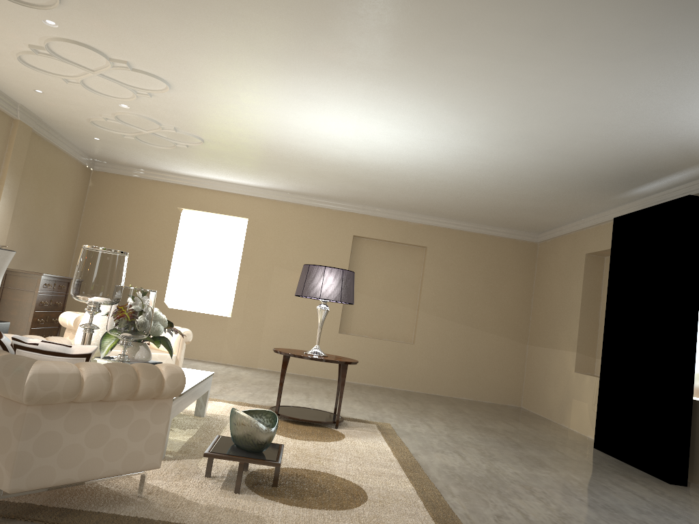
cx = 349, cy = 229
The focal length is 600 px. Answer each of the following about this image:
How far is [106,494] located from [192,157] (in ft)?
16.5

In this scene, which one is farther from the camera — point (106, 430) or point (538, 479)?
point (538, 479)

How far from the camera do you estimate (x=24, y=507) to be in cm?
211

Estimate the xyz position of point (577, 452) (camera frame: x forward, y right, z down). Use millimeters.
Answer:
(5133, 1933, 1889)

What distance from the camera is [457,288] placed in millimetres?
8246

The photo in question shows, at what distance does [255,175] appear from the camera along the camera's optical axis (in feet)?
24.4

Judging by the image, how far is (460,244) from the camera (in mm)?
8327

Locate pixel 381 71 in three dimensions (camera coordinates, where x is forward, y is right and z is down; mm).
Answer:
(3783, 199, -991)

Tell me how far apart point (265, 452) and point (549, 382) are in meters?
5.41

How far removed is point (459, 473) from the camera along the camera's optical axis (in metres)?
3.67

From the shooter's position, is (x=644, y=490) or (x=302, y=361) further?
(x=302, y=361)

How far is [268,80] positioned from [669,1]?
253 centimetres

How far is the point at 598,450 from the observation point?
17.6ft

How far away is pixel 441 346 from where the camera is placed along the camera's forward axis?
812 cm

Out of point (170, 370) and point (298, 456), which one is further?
point (298, 456)

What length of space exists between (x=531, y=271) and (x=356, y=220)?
2.52 meters

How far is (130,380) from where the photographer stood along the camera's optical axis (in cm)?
209

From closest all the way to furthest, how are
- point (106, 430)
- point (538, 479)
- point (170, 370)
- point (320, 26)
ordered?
1. point (106, 430)
2. point (170, 370)
3. point (320, 26)
4. point (538, 479)

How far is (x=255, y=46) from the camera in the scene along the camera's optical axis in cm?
370

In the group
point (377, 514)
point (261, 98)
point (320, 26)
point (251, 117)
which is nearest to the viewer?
point (377, 514)

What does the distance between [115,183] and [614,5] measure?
6.94 meters

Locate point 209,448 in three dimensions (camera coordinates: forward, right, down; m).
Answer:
(2.70, -0.63, 0.98)

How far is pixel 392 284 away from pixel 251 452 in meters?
5.71
